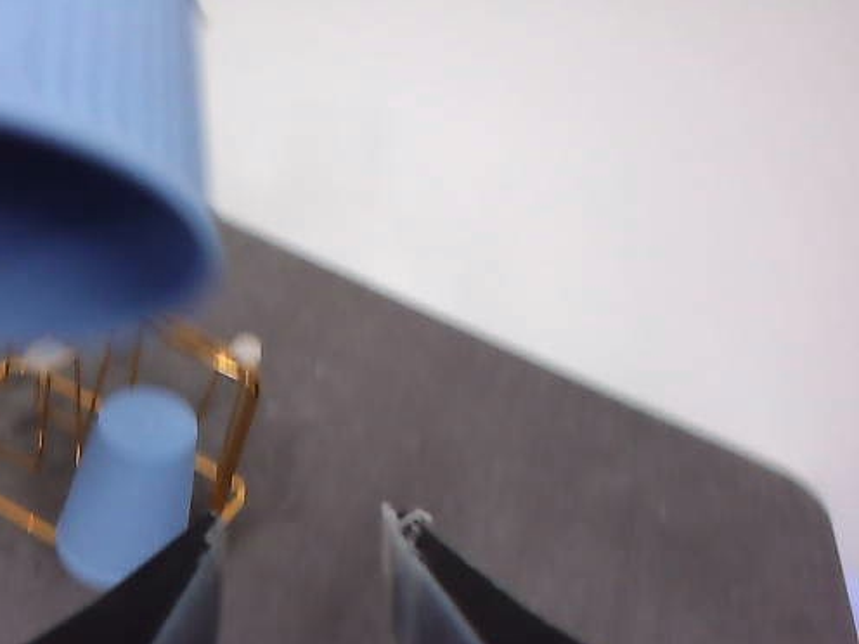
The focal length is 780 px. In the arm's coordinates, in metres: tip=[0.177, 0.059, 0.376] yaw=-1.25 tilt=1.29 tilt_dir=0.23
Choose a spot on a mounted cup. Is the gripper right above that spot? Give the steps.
Mounted cup: at (129, 485)
Where the gripper would land: below the picture
Offset right in the picture ≈ -0.032 m
Offset up in the picture ≈ 0.215 m
Picture right, in the arm's axes = (cos(yaw), sin(yaw)) = (cos(-1.25), sin(-1.25)) = (0.315, -0.949)
Picture up, in the arm's axes = (-sin(yaw), cos(yaw)) = (0.949, 0.315)
Move = offset right × picture right + offset up × picture up = -0.032 × (0.315, -0.949) + 0.215 × (0.949, 0.315) = (0.194, 0.098) m
New position = tip + move = (0.177, 0.059) + (0.194, 0.098) = (0.371, 0.157) m
Distance to move = √(0.194² + 0.098²) = 0.217 m
Lined up (within 0.02 m)? 0.217 ≥ 0.02, so no
